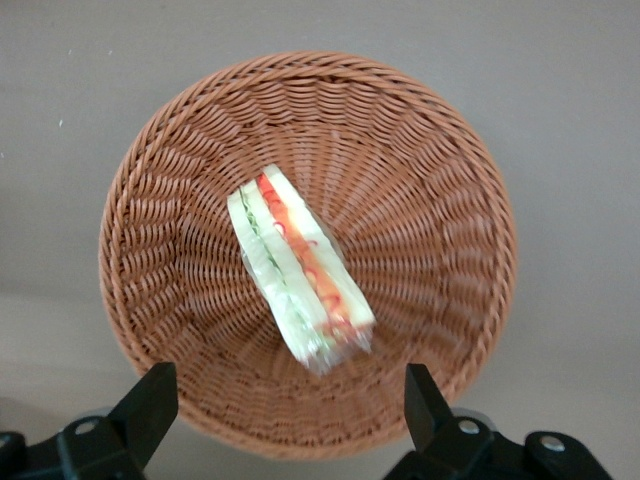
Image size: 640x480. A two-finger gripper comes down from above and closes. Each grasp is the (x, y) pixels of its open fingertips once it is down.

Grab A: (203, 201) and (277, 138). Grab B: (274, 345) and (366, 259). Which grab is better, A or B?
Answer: B

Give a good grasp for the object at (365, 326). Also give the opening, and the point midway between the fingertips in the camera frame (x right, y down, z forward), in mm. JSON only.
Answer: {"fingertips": [[265, 351], [375, 252]], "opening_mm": 88, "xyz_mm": [-2, 34, 228]}

